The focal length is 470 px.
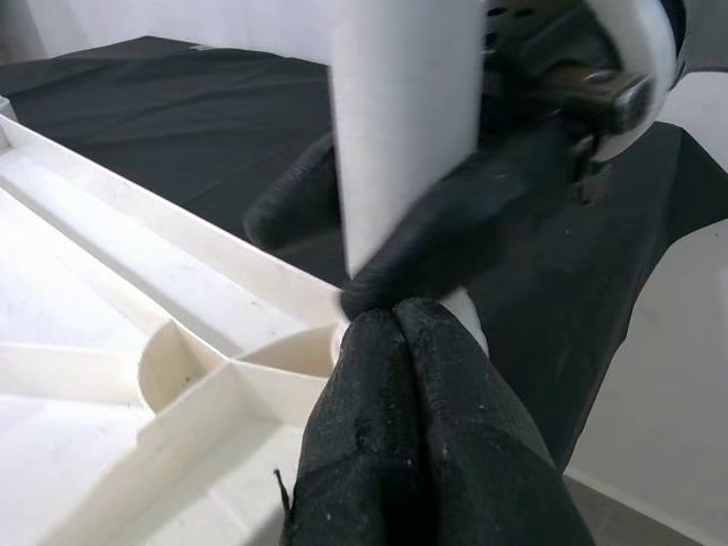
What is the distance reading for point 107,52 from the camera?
2.985ft

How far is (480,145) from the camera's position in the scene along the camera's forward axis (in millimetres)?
121

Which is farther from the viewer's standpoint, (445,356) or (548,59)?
(548,59)

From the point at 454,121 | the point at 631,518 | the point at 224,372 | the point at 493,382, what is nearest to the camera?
the point at 493,382

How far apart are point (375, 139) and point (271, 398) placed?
10.9 cm

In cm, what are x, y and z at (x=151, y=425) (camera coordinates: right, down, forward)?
(-7.4, 5.3, 15.8)

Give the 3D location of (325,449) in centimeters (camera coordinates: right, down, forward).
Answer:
(-0.6, 2.3, 6.1)

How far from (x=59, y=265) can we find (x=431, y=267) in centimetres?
27.1

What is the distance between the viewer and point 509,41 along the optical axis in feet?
0.399

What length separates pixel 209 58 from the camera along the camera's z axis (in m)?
0.845

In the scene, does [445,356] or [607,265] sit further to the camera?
[607,265]

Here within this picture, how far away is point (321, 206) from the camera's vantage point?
142mm

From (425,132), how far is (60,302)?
238mm

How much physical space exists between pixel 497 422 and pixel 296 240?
0.097m

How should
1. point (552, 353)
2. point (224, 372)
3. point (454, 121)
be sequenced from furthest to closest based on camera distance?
1. point (552, 353)
2. point (224, 372)
3. point (454, 121)

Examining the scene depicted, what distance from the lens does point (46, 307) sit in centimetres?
25.0

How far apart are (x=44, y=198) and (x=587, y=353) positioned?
1.256 feet

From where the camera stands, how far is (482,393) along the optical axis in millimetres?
65

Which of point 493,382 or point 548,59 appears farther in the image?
point 548,59

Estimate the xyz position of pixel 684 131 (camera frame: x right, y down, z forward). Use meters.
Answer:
(0.303, -0.134, 0.442)

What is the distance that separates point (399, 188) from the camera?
113 millimetres

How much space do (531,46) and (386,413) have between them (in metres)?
0.104

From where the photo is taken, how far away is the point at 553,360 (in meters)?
0.245
